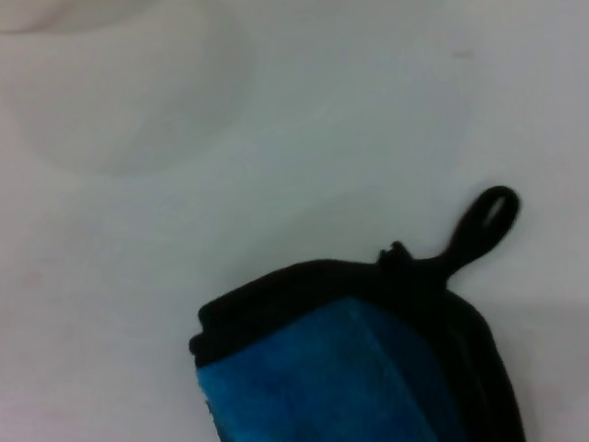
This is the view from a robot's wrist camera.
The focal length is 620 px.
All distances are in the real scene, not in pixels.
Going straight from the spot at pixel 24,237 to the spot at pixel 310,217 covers 9.3 centimetres.
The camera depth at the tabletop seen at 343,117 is 22.5 centimetres.
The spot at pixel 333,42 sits 23.2 centimetres from the camera.
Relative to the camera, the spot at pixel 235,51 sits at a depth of 22.6 centimetres.
